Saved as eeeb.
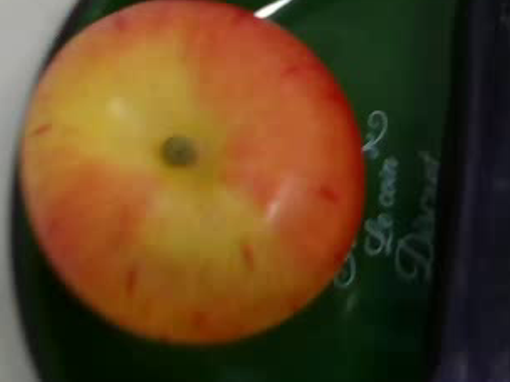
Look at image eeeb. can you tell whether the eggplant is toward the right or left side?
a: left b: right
b
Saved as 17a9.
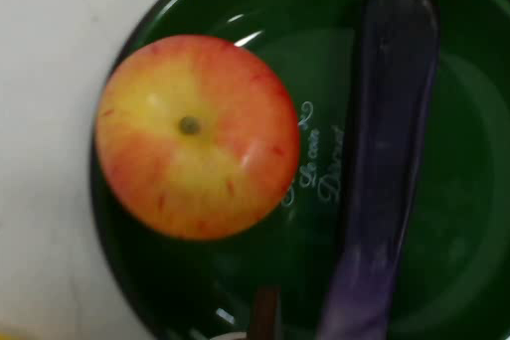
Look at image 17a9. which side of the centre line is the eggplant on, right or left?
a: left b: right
b
